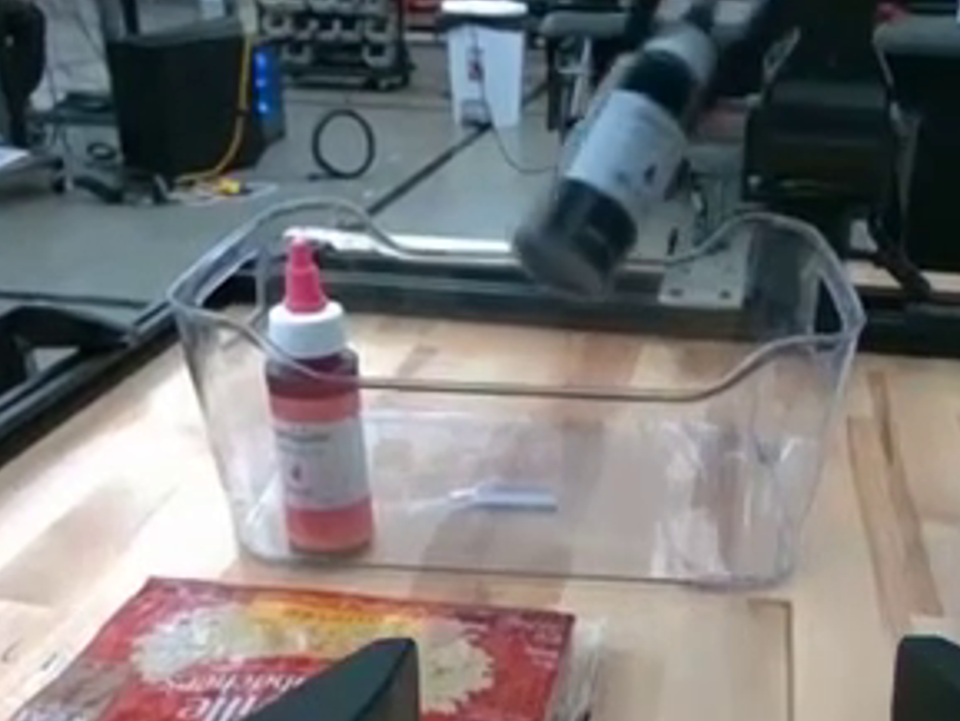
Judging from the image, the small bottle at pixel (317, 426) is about 11.7 centimetres long.
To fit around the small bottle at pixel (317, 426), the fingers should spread 3.2 centimetres.
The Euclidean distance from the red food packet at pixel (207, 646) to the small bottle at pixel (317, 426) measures 8.9 centimetres.
